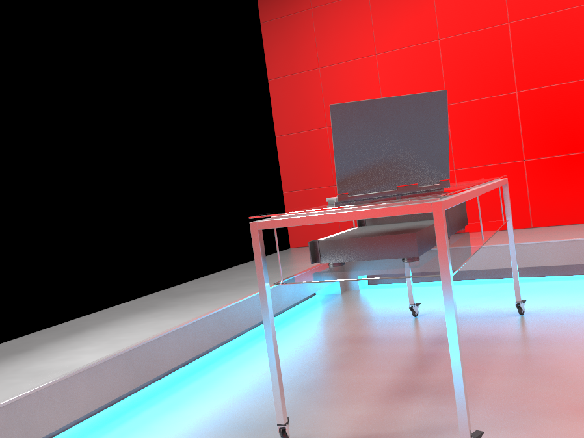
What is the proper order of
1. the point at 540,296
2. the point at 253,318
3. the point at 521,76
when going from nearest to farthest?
the point at 253,318
the point at 540,296
the point at 521,76

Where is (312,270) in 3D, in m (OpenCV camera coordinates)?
(0.07, 0.17, 1.92)

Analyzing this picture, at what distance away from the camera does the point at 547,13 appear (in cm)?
409

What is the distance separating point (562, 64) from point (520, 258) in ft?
4.93

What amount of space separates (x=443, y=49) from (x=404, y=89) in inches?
16.3

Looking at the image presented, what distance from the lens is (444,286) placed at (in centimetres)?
144

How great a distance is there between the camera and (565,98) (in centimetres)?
409

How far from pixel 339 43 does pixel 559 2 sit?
1632mm

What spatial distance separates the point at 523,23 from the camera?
416cm

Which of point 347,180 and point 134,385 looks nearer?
point 347,180

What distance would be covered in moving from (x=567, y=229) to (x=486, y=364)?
2138 millimetres

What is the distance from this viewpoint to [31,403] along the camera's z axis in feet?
5.67

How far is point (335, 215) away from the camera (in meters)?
1.55

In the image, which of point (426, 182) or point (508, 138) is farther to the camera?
point (508, 138)

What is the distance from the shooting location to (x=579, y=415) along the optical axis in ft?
5.49

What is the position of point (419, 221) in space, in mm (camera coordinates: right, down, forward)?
(482, 9, 2198)

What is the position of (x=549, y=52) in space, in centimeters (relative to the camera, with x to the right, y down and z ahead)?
(182, -118, 411)

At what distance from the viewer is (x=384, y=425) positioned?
1.77 m

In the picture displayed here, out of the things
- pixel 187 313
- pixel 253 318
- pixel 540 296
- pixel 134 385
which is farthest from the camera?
pixel 540 296

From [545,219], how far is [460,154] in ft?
2.54

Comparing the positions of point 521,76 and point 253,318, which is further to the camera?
point 521,76

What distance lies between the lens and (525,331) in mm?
2570

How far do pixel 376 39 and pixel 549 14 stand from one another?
1259mm
